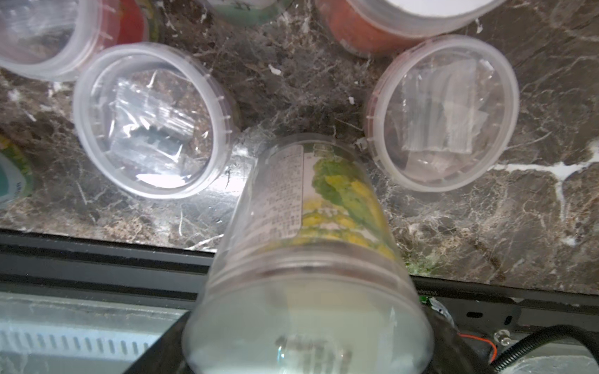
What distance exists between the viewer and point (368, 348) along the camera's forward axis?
69mm

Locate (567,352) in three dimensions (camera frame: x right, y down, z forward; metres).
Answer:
(0.283, 0.162, 0.236)

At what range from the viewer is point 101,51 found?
0.108 metres

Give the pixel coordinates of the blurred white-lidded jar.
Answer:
(315,215)

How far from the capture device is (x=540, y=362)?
0.786 feet

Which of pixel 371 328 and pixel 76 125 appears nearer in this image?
pixel 371 328

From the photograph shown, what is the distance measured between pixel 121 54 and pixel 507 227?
0.939 ft

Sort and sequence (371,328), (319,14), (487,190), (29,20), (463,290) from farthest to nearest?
1. (463,290)
2. (487,190)
3. (319,14)
4. (29,20)
5. (371,328)

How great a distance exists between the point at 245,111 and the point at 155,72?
0.070 meters

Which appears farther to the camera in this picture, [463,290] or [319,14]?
[463,290]

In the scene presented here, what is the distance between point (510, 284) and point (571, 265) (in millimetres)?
56

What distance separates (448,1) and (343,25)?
52mm

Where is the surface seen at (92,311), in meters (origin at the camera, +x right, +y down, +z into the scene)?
(-0.192, 0.109, 0.227)

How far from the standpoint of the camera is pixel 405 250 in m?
0.205

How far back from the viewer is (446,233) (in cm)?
19.9

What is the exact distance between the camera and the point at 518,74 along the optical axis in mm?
161

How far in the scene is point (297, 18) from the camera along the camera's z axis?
154mm

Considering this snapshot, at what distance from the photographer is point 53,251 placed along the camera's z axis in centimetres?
21.4
